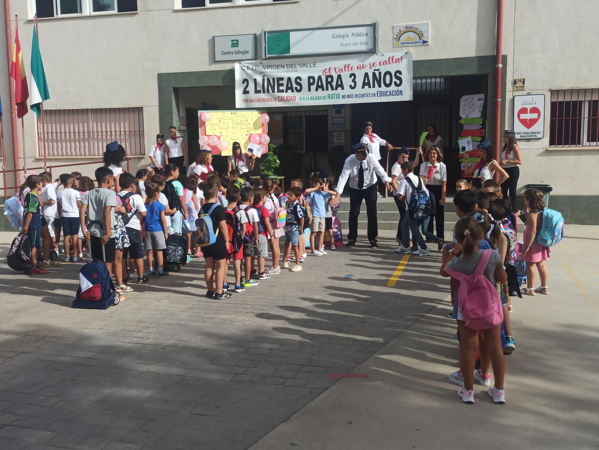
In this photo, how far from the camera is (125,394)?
4691mm

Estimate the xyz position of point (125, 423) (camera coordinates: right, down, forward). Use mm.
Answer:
(-1238, 1413, 4199)

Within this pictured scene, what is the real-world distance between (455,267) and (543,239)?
317cm

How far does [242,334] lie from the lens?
6.14 meters

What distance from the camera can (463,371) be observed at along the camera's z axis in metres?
4.45

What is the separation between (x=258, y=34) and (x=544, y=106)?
6786mm

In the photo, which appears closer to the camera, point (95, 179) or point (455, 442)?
point (455, 442)

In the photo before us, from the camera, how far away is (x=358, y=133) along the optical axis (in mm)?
16812

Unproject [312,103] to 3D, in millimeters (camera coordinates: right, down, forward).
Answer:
(315, -2941, 14242)

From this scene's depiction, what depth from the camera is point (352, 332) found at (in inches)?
244

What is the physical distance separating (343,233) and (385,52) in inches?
172

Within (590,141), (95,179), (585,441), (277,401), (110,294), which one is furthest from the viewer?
(95,179)

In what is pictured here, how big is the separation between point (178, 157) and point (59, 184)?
13.4ft

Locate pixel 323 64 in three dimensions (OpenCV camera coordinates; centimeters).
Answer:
(57, -382, 1401)

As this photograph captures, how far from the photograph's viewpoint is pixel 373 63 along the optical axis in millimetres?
13680

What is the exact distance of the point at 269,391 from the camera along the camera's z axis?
4.70m

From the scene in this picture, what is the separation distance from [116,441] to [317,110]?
46.4 feet

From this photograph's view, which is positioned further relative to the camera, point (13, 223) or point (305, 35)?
point (305, 35)

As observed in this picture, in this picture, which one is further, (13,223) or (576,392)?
(13,223)

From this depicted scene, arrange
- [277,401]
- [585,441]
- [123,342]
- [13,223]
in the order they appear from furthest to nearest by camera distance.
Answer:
[13,223]
[123,342]
[277,401]
[585,441]

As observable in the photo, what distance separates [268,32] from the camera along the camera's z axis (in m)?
14.1

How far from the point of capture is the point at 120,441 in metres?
3.94

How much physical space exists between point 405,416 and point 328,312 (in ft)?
9.02
